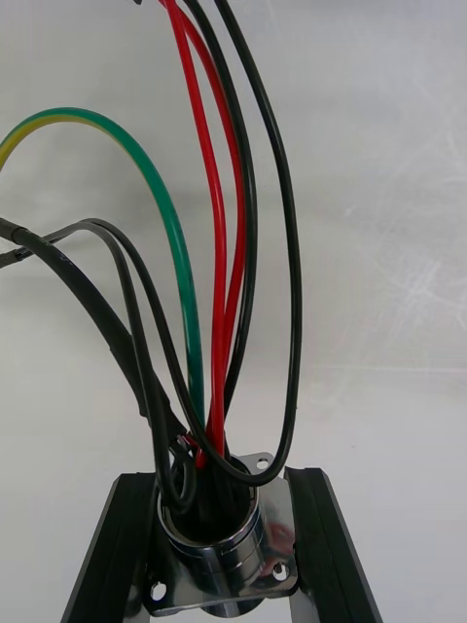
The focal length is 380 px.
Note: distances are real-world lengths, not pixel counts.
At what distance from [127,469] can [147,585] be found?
138 mm

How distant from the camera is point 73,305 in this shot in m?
0.188

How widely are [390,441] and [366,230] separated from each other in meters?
0.093

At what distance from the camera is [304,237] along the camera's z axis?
0.152 meters

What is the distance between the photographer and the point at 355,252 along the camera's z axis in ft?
0.489

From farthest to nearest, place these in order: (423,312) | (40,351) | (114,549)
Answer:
(40,351) → (423,312) → (114,549)

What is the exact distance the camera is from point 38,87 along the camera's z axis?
0.531 feet

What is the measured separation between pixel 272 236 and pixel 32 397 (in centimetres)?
15.9

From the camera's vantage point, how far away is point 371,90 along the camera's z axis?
13.3cm

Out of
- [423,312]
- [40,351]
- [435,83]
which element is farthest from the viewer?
[40,351]

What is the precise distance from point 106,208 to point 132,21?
7.3 centimetres

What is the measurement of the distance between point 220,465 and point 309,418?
0.311ft

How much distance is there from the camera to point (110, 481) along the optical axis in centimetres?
21.4

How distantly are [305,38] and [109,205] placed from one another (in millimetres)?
101

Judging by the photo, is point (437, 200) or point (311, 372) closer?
point (437, 200)

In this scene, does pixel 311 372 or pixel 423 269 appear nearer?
pixel 423 269

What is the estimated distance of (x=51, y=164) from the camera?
0.558 feet

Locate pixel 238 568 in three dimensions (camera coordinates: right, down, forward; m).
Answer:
(0.002, 0.055, 0.080)

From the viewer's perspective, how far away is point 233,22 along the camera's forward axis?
5.31 inches

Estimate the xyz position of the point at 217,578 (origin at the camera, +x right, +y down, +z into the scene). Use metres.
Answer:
(-0.003, 0.057, 0.079)

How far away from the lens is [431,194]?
13.7cm

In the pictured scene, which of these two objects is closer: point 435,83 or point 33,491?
point 435,83

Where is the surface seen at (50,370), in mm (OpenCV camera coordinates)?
(-96, 32, 202)
